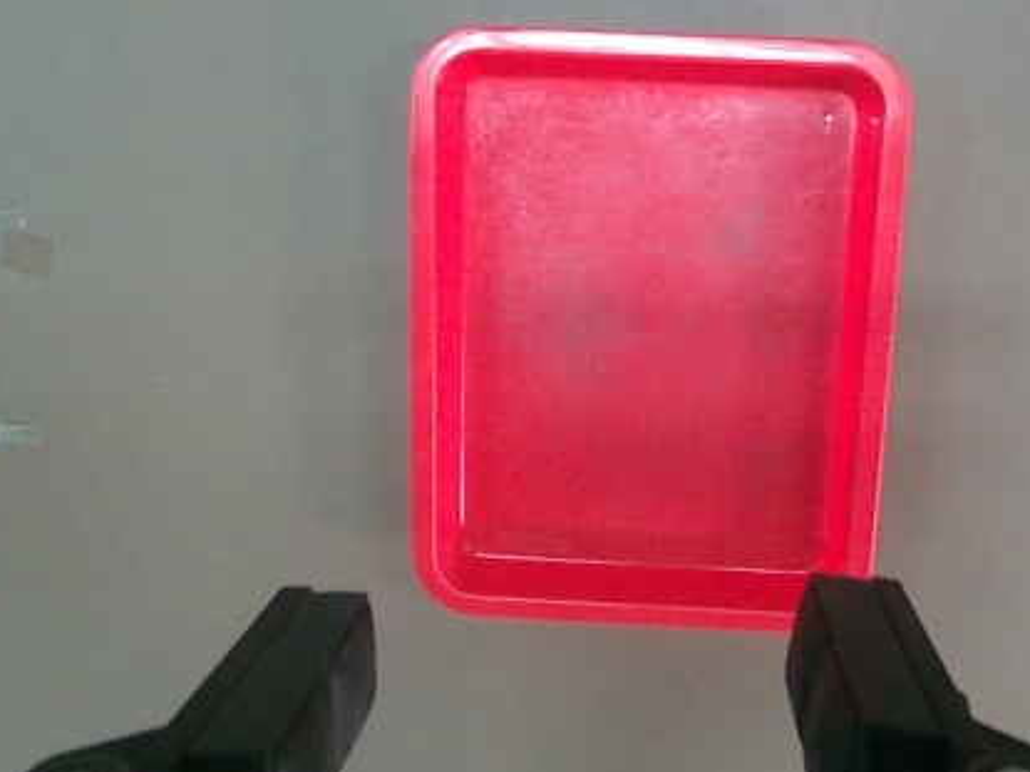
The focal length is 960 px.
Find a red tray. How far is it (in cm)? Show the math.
Position in the image: (658, 219)
Opposite edges: (640, 621), (664, 36)
Size in the image = √((664 − 640)² + (621 − 36)²) = 585 px
Actual size ≈ 33.0 cm
Distance from the camera = focal length × actual size / size in the image = 960 × 33.0 / 585 = 54.2 cm
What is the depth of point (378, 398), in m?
0.57
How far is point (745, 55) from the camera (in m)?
0.51
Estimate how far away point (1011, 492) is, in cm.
56.5
